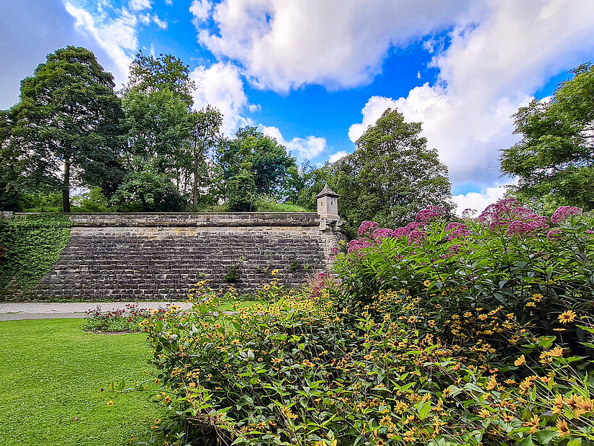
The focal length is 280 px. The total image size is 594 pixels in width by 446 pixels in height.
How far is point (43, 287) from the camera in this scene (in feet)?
36.8

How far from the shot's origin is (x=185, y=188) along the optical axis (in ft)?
71.3

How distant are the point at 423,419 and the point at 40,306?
1335 cm

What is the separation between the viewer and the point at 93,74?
57.4 ft

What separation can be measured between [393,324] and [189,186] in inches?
918

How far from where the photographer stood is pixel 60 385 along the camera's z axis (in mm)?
3145

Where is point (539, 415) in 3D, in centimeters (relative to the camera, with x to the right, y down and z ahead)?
(103, 83, 136)

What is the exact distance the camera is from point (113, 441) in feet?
7.16

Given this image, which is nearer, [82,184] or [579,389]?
[579,389]

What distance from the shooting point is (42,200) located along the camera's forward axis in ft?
60.1

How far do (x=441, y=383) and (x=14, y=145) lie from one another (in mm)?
22138

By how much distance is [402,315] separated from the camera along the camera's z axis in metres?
2.52

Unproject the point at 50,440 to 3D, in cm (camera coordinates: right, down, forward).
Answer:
(-209, 184, 217)

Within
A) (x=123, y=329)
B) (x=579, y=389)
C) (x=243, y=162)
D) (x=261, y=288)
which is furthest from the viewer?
(x=243, y=162)

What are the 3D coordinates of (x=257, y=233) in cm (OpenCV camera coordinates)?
(-218, 56, 1476)

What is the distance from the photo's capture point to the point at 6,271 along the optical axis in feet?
37.1

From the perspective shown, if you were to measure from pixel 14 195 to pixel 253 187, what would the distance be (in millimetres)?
15064

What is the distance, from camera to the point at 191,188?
23241mm

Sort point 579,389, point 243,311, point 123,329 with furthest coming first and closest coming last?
point 123,329, point 243,311, point 579,389

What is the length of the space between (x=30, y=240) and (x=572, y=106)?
26.3 m

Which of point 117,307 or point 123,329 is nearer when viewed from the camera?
point 123,329

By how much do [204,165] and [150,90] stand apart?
8050 millimetres

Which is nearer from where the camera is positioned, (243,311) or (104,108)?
(243,311)
